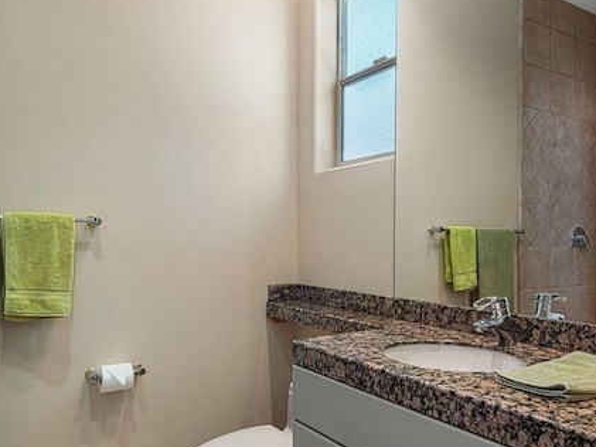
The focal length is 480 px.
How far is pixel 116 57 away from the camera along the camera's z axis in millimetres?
1955

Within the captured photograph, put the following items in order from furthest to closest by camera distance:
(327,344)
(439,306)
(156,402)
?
(156,402)
(439,306)
(327,344)

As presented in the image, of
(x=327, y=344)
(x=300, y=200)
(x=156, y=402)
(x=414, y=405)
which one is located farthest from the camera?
(x=300, y=200)

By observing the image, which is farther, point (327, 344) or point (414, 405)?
point (327, 344)

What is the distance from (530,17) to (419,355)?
1.08 metres

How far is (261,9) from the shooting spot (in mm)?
2283

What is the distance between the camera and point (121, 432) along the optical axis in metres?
1.93

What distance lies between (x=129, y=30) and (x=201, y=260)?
0.97 metres

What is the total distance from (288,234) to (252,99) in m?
0.65

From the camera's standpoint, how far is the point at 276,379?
7.55 ft

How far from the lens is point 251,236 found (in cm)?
224

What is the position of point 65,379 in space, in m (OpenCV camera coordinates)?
(-0.86, 0.58, 1.83)

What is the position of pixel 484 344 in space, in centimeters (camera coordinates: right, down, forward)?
(55, 36, 139)

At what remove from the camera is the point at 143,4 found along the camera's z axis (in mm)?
2005

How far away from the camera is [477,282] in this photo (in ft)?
5.22

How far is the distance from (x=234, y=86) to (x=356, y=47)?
0.59 metres

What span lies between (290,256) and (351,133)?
65 cm

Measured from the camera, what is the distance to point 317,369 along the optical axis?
1.29 m

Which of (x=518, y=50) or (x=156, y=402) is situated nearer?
(x=518, y=50)

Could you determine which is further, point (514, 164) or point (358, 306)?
point (358, 306)

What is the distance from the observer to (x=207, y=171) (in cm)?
213

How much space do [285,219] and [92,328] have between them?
96cm

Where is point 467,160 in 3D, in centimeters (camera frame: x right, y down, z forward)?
(59, -22, 166)
